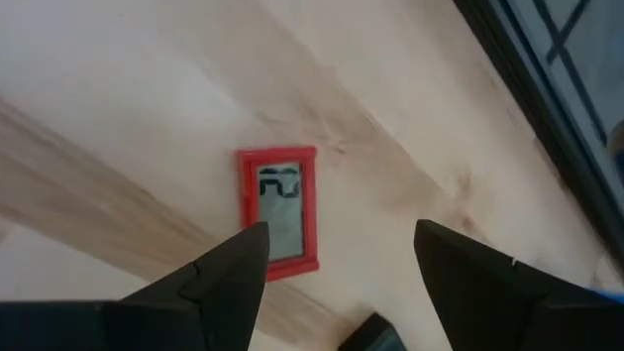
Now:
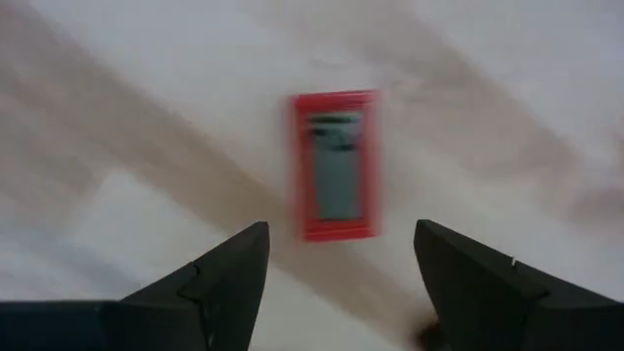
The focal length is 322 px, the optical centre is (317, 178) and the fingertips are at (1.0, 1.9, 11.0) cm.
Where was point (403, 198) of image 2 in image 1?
[332, 236]
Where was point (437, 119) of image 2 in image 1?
[354, 168]
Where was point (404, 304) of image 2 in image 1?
[332, 325]
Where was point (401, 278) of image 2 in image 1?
[330, 303]
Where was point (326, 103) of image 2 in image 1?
[272, 156]
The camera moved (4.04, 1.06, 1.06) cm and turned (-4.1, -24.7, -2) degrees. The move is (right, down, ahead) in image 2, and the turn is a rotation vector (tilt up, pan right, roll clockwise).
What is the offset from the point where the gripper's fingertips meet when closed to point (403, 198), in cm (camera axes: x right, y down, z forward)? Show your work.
In image 1: (332, 236)
Lens distortion: small
Without the rotation = (332, 236) rotated by (4.1, 24.7, 2) degrees = (481, 221)
Parallax in x = 481 - 403 = 78 px
Pixels from centre = 481 - 317 = 164 px
Depth = (focal length * move right - pixels from centre * move ahead) / parallax = (322 * 4.04 - 164 * 1.06) / 78 = (1300.88 - 173.84) / 78 = 1127.04 / 78 = 14.4 cm
Right of the camera = (x - centre x) * depth / focal length = (403 - 317) * 14.4 / 322 = 3.8 cm
Down from the camera = (y - centre y) * depth / focal length = (198 - 178) * 14.4 / 322 = 0.9 cm
From the fingertips = (right, down, depth) - fingertips = (3.8, 0.9, 14.4) - (1.0, 1.9, 11.0) = (2.8, -1.0, 3.4) cm
Between the fingers? no
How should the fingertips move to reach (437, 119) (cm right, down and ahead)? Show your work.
In image 1: (354, 168)
Lens distortion: small
Without the rotation = (354, 168) rotated by (4.1, 24.7, 2) degrees = (514, 145)
Parallax in x = 514 - 437 = 77 px
Pixels from centre = 514 - 317 = 197 px
Depth = (focal length * move right - pixels from centre * move ahead) / parallax = (322 * 4.04 - 197 * 1.06) / 77 = (1300.88 - 208.82) / 77 = 1092.06 / 77 = 14.2 cm
Right of the camera = (x - centre x) * depth / focal length = (437 - 317) * 14.2 / 322 = 5.3 cm
Down from the camera = (y - centre y) * depth / focal length = (119 - 178) * 14.2 / 322 = -2.6 cm
From the fingertips = (right, down, depth) - fingertips = (5.3, -2.6, 14.2) - (1.0, 1.9, 11.0) = (4.3, -4.5, 3.2) cm
Between the fingers? no
